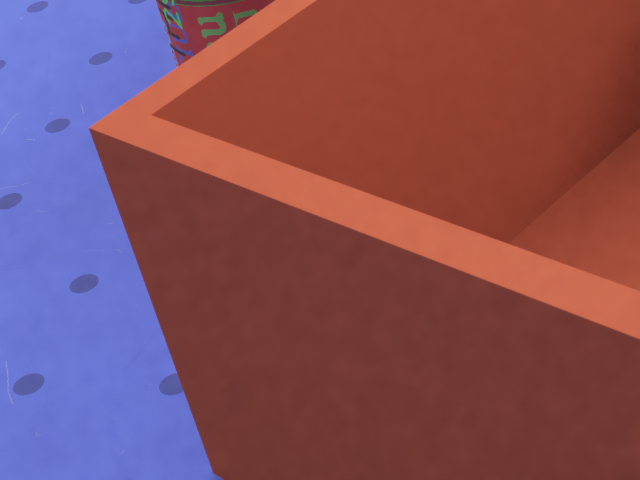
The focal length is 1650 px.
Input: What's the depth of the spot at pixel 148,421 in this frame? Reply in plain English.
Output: It's roughly 19.7in from the lens.
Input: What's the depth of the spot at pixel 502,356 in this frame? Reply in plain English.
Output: It's roughly 13.1in from the lens.
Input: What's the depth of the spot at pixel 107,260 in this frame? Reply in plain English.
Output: It's roughly 22.6in from the lens.
